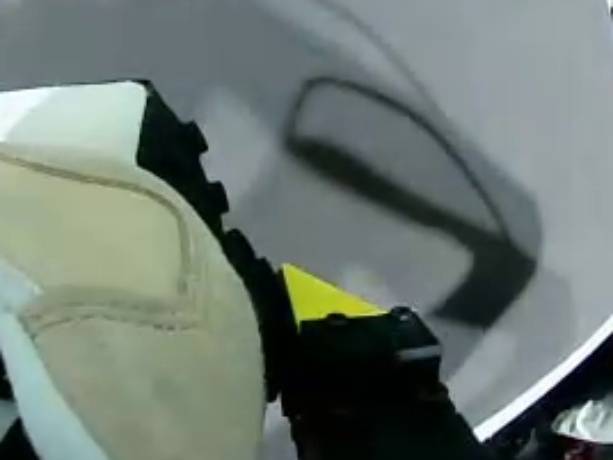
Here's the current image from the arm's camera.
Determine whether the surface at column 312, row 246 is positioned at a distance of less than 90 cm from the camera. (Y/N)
Y
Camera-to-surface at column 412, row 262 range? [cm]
46.7 cm
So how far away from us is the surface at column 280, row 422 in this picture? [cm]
44.9 cm
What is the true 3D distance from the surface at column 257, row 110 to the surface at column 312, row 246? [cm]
12.5 cm
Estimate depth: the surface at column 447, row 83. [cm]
44.2 cm
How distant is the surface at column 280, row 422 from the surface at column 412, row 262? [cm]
19.9 cm
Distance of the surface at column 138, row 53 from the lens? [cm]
33.4 cm
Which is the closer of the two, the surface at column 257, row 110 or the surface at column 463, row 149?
the surface at column 257, row 110
